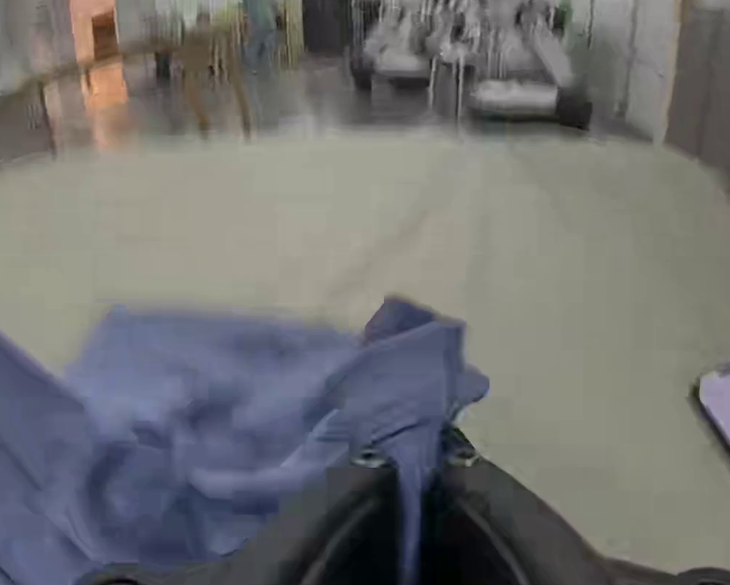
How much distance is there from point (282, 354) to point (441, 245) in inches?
8.67

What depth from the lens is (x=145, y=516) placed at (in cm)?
17.2

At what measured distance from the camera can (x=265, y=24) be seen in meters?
5.195

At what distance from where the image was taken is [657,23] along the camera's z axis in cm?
184.8

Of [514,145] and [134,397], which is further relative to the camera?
[514,145]

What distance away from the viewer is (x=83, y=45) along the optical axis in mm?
5493

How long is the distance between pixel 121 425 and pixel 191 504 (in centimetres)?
7.1

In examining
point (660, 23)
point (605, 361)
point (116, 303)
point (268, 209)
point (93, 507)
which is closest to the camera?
point (93, 507)

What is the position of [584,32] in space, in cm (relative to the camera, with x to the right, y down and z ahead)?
(195.5, -236.3, 290.7)

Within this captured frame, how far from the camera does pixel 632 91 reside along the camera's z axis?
2322 millimetres

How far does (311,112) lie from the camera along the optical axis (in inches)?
131.88

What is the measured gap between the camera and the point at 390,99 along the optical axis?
3391 millimetres

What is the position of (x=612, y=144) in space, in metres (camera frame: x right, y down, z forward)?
(0.513, -0.305, 0.722)

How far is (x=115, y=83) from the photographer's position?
5.859m

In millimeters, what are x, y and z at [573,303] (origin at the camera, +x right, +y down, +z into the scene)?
(188, 13, 344)

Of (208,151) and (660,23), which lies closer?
(208,151)

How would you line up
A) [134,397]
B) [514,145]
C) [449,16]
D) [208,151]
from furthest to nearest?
[449,16] > [208,151] > [514,145] > [134,397]

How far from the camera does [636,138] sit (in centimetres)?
240.9

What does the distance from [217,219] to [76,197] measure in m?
0.421

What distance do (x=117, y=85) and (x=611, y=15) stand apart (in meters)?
7.342

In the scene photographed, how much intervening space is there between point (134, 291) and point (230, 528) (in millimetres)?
323

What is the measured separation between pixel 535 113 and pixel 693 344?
201.1cm

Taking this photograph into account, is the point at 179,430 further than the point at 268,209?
No
